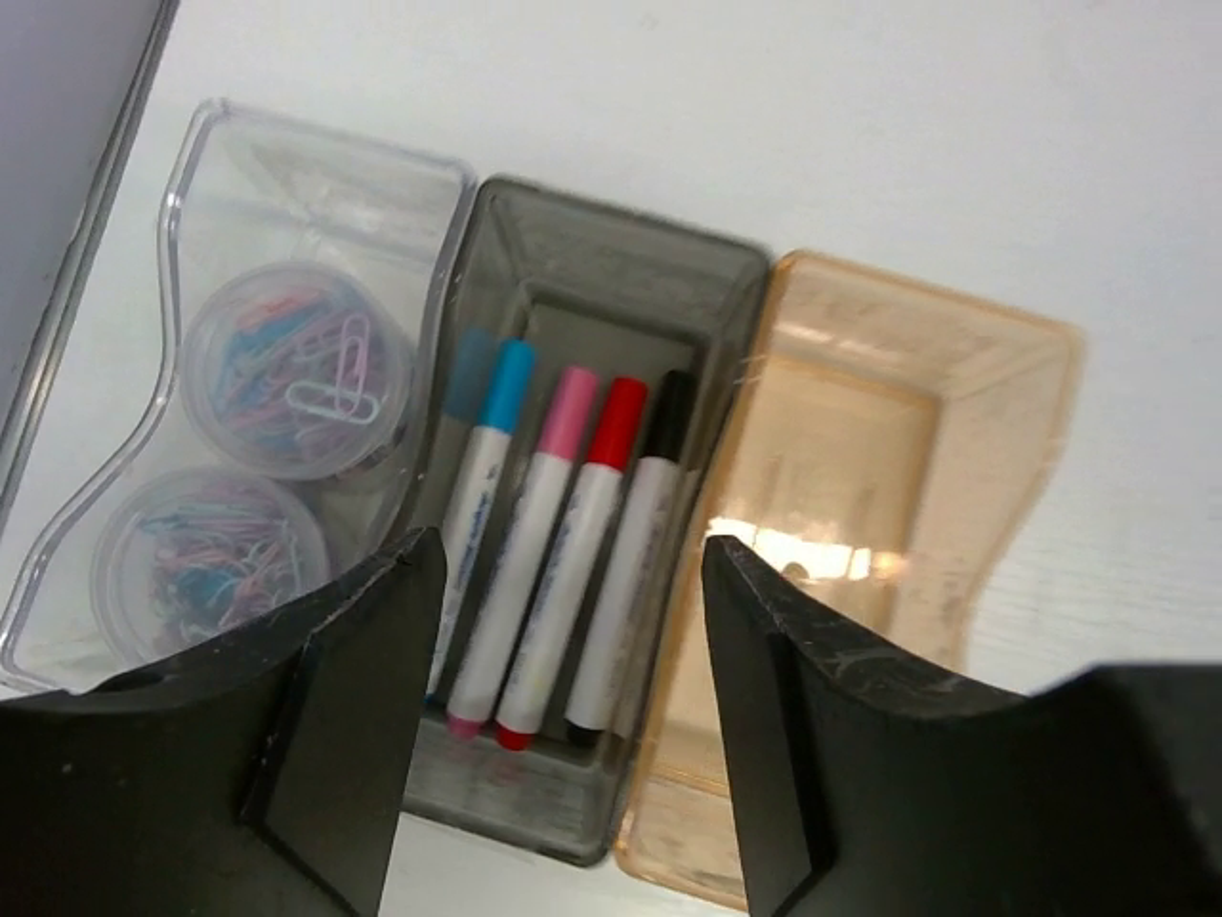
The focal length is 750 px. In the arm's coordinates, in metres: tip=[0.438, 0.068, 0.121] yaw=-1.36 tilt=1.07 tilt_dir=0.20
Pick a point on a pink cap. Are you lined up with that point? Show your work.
Pink cap: at (579, 383)
Where the gripper would land, going straight down: (575, 569)
Offset right in the image ≈ 0.002 m
Offset up in the image ≈ 0.060 m
Image right, in the arm's axes = (cos(yaw), sin(yaw)) = (cos(-1.36), sin(-1.36)) = (0.209, -0.978)
Image up, in the arm's axes = (-sin(yaw), cos(yaw)) = (0.978, 0.209)
Move = offset right × image right + offset up × image up = 0.002 × (0.209, -0.978) + 0.060 × (0.978, 0.209) = (0.059, 0.011) m
Target = tip + move = (0.438, 0.068) + (0.059, 0.011) = (0.497, 0.079) m
Length of the move = √(0.059² + 0.011²) = 0.060 m
Lined up (within 0.02 m)? 0.060 ≥ 0.02, so no
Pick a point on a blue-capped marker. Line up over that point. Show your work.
Blue-capped marker: at (468, 507)
Where the gripper would land, going straight down: (575, 569)
Offset right in the image ≈ -0.034 m
Offset up in the image ≈ 0.019 m
Image right, in the arm's axes = (cos(yaw), sin(yaw)) = (cos(-1.36), sin(-1.36)) = (0.209, -0.978)
Image up, in the arm's axes = (-sin(yaw), cos(yaw)) = (0.978, 0.209)
Move = offset right × image right + offset up × image up = -0.034 × (0.209, -0.978) + 0.019 × (0.978, 0.209) = (0.011, 0.037) m
Target = tip + move = (0.438, 0.068) + (0.011, 0.037) = (0.449, 0.105) m
Length of the move = √(0.011² + 0.037²) = 0.039 m
Lined up already (within 0.02 m)? 0.039 ≥ 0.02, so no
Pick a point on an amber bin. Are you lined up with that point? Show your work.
Amber bin: at (888, 453)
Where the gripper would land, going straight down: (575, 569)
Offset right in the image ≈ 0.105 m
Offset up in the image ≈ 0.039 m
Image right, in the arm's axes = (cos(yaw), sin(yaw)) = (cos(-1.36), sin(-1.36)) = (0.209, -0.978)
Image up, in the arm's axes = (-sin(yaw), cos(yaw)) = (0.978, 0.209)
Move = offset right × image right + offset up × image up = 0.105 × (0.209, -0.978) + 0.039 × (0.978, 0.209) = (0.060, -0.095) m
Target = tip + move = (0.438, 0.068) + (0.060, -0.095) = (0.498, -0.027) m
Length of the move = √(0.060² + (-0.095)²) = 0.112 m
Lined up (within 0.02 m)? 0.112 ≥ 0.02, so no
